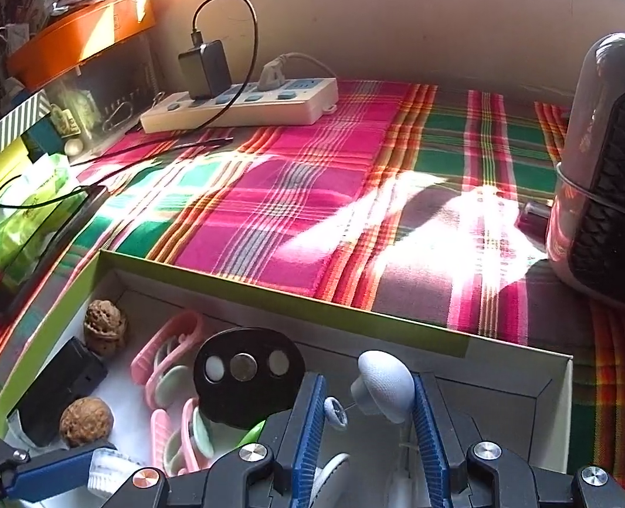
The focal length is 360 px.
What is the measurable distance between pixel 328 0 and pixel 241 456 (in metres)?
0.487

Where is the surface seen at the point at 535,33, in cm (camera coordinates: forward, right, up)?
(29.8, 23.9, 26.4)

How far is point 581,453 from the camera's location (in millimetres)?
97

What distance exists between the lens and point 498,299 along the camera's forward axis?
0.519ft

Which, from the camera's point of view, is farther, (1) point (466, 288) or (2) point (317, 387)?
(1) point (466, 288)

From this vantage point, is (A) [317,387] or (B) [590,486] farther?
(A) [317,387]

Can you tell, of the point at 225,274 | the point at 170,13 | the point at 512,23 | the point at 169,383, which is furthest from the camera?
the point at 170,13

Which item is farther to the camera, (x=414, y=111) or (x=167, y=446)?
(x=414, y=111)

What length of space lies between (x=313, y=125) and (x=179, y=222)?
0.520 ft

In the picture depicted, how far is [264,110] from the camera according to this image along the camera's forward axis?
0.338 m

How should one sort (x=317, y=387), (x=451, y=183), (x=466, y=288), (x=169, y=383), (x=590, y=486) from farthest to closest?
1. (x=451, y=183)
2. (x=466, y=288)
3. (x=169, y=383)
4. (x=317, y=387)
5. (x=590, y=486)

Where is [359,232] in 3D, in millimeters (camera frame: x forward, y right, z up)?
(209, 27, 13)

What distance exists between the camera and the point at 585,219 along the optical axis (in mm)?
120

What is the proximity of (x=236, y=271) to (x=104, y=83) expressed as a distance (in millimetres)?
471

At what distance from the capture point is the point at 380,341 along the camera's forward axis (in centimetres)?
13.2

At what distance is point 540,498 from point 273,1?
1.801 feet

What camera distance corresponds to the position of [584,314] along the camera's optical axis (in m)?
0.140

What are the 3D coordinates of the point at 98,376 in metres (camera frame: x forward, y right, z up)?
(0.160, -0.116, -0.060)

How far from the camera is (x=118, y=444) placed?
0.138m

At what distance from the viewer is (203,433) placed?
12.7cm

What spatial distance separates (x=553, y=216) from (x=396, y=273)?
0.284ft

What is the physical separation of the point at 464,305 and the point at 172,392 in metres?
0.143

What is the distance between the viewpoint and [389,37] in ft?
1.266
